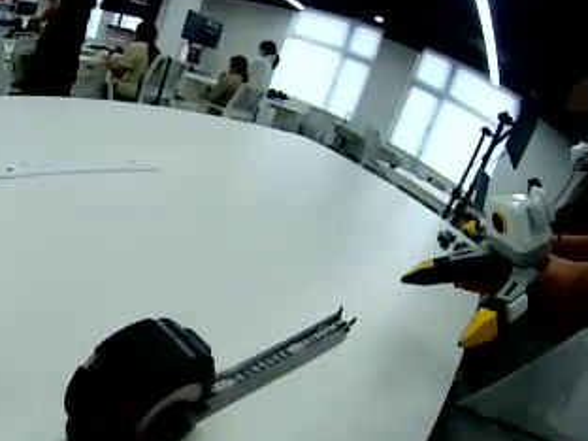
Out of the spot at (315, 228) and the spot at (61, 213), which is closer in?
Of the two, the spot at (315, 228) and the spot at (61, 213), the one nearest the camera is the spot at (61, 213).
farther from camera: the spot at (326, 57) than the spot at (438, 49)? Write 1 for yes and 0 for no.
1
Quick one: depth of the spot at (289, 49)?
In camera coordinates, the spot at (289, 49) has a depth of 6.6 metres.
I want to know how far the spot at (115, 93) is from the camera.
The spot at (115, 93) sits 3.2 metres from the camera.
If you measured straight from the spot at (315, 228) to the spot at (326, 57) with a ruler, what would you get?
The spot at (315, 228) and the spot at (326, 57) are 6.3 metres apart.
Need depth of the spot at (494, 198) from the camera.
The spot at (494, 198) lies at roughly 0.4 metres from the camera.
